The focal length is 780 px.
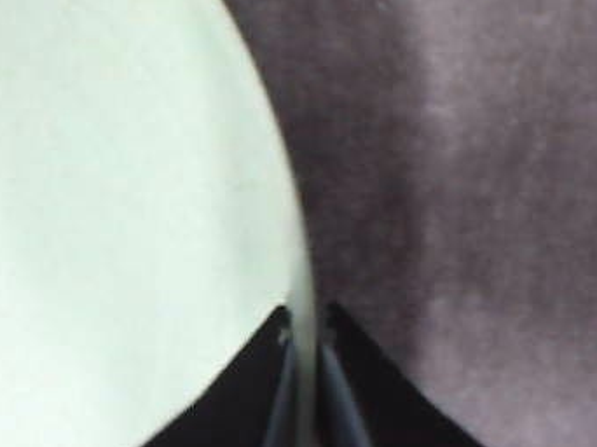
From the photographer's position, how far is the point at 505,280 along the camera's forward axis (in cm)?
14.3

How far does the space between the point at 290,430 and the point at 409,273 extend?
0.051 m

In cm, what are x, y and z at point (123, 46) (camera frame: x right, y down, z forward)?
(-3.5, -3.6, 15.8)

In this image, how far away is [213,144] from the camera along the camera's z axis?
0.152 m

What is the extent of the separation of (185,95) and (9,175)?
48 mm

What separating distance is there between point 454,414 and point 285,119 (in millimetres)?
65

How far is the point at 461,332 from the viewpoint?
147mm

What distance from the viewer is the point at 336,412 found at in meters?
0.101

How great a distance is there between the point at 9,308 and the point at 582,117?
4.97 inches

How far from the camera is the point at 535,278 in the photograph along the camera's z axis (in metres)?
0.141

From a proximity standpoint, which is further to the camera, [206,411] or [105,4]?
[105,4]

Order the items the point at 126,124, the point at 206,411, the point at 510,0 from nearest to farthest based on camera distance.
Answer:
the point at 206,411, the point at 510,0, the point at 126,124

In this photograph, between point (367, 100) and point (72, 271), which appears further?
point (72, 271)

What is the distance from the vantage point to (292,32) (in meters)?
0.154

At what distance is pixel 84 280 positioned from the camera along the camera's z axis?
0.555 feet

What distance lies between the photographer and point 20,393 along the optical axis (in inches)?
6.99

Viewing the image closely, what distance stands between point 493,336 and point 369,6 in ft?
0.216

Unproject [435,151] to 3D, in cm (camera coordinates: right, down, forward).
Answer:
(2.6, -1.4, 14.6)

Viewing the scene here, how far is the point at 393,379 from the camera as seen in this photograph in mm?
104

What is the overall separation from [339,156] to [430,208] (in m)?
0.020

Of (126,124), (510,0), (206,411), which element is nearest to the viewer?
(206,411)

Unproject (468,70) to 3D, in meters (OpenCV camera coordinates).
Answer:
(0.031, -0.028, 0.142)
